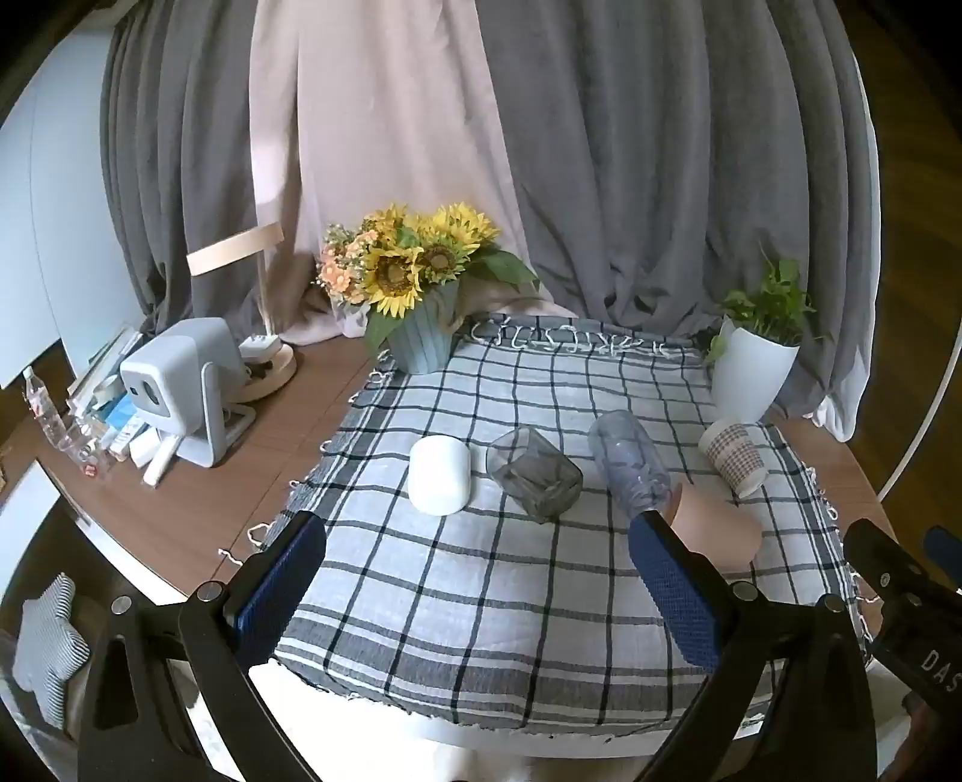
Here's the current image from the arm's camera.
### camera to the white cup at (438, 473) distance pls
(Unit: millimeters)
approximately 362 millimeters

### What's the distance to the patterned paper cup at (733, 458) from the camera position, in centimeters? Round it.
approximately 37 centimeters

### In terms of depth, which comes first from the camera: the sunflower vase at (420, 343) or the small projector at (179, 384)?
the small projector

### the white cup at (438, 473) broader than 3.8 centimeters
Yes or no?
yes

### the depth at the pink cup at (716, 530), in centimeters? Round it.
approximately 28 centimeters

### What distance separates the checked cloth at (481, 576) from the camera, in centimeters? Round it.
approximately 33 centimeters

